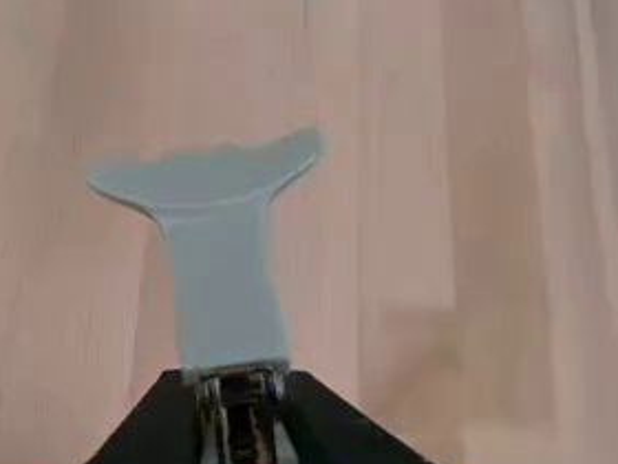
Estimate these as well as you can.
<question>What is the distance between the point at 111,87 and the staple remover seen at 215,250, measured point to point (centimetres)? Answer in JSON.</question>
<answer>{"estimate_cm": 22.2}</answer>
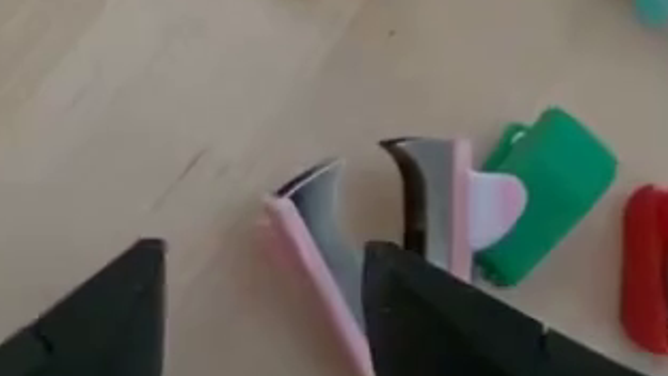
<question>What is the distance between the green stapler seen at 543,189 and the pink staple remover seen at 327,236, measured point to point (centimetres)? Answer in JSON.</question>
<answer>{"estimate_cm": 4.6}</answer>
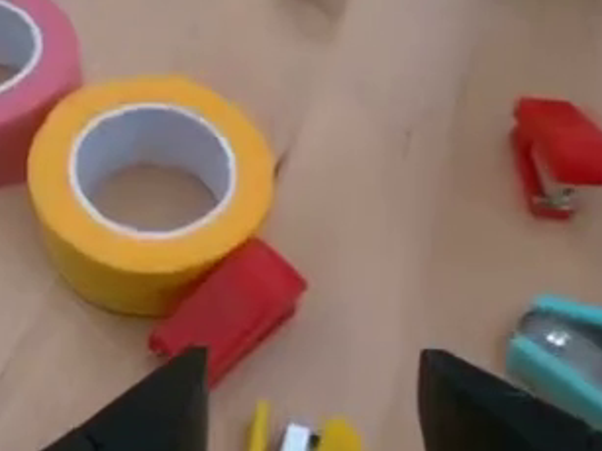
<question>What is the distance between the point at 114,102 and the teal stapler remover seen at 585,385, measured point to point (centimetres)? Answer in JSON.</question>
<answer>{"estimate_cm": 13.9}</answer>
